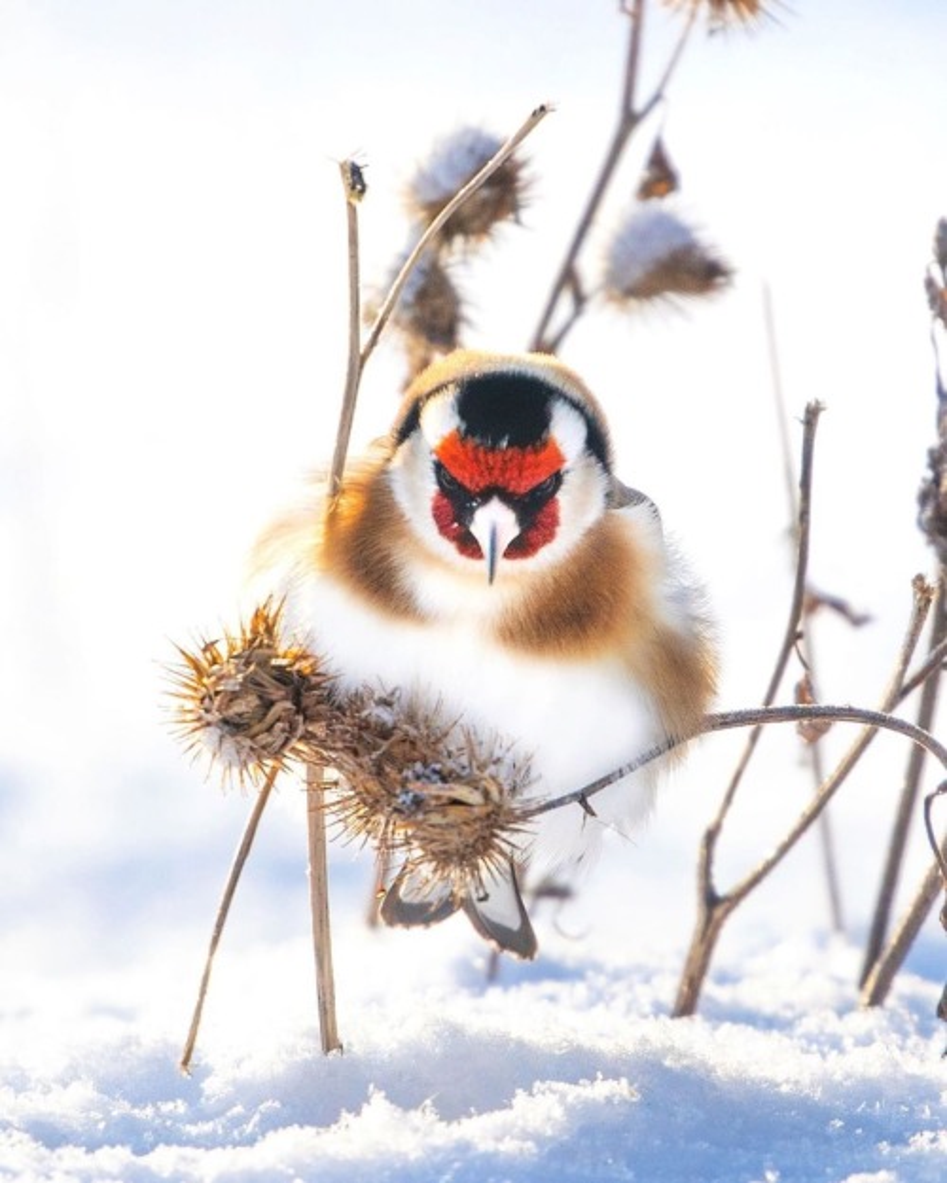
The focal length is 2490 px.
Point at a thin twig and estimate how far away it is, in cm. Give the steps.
Position in the image: (790, 619)
Endpoints: (711, 858), (821, 404)
Apparent size = √((821 − 711)² + (858 − 404)²) = 467 px
Actual size ≈ 6.0 cm
Depth = focal length × actual size ÷ apparent size = 2490 × 6.0 ÷ 467 = 32.0 cm
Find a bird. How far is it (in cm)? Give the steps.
Position in the image: (508, 604)
Endpoints: (434, 366), (582, 865)
Apparent size = √((582 − 434)² + (865 − 366)²) = 520 px
Actual size ≈ 6.2 cm
Depth = focal length × actual size ÷ apparent size = 2490 × 6.2 ÷ 520 = 29.7 cm
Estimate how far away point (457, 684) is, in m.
0.293
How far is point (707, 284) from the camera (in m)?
0.388
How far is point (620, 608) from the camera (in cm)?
30.2
